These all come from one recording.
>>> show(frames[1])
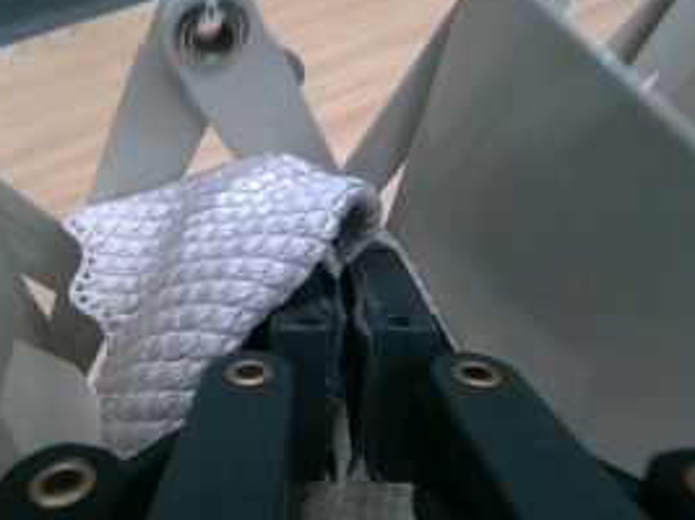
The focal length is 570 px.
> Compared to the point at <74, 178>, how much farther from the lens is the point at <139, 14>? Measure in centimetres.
about 6.7 centimeters
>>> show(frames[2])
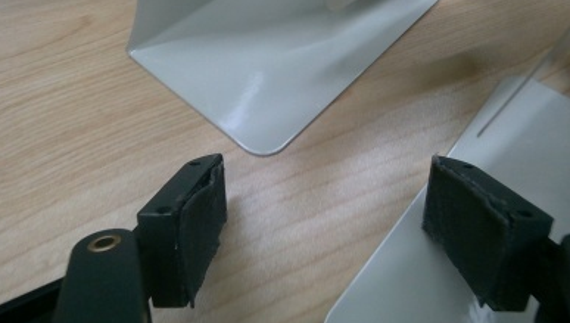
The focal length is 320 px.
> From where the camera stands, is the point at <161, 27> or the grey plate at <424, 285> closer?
the grey plate at <424, 285>
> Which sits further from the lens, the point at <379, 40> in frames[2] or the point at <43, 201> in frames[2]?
the point at <379, 40> in frames[2]
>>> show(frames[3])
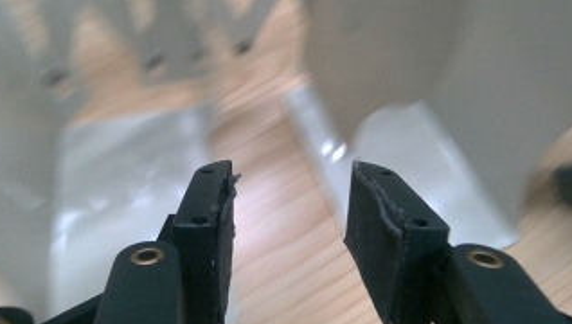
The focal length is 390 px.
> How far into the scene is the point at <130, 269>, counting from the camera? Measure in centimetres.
about 6.4 centimeters
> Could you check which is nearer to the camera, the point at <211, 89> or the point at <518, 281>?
the point at <518, 281>
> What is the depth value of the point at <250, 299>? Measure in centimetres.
about 18.4 centimeters
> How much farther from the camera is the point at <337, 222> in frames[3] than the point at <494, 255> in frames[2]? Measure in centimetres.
14.9 centimeters
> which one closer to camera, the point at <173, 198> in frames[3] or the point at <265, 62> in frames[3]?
the point at <173, 198> in frames[3]
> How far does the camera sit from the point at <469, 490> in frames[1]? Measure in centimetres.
about 6.1 centimeters
